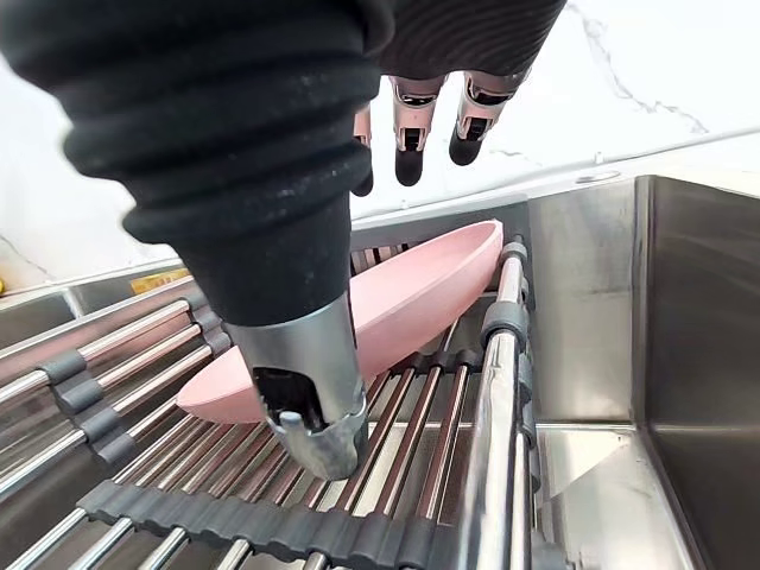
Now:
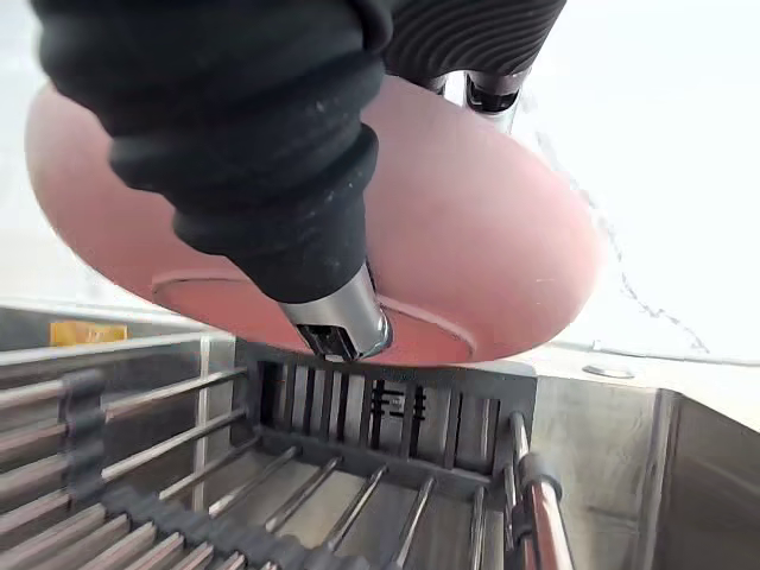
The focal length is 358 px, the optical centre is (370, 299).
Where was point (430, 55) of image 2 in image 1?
on the gripper
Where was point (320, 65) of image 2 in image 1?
on the gripper
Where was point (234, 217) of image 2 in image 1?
on the gripper
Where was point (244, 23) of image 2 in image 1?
on the gripper
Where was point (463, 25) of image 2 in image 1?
on the gripper
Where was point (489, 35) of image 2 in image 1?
on the gripper
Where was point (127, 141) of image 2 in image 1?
on the gripper
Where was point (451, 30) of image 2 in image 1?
on the gripper
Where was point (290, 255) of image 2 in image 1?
on the gripper
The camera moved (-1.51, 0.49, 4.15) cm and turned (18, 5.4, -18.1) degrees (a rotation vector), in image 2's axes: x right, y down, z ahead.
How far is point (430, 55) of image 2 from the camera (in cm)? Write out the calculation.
Same point in image 1: it moves with the camera, so can't triangulate
Estimated depth ≈ 7.7 cm
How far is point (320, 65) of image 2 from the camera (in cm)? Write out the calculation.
Same point in image 1: it moves with the camera, so can't triangulate
Estimated depth ≈ 4.4 cm
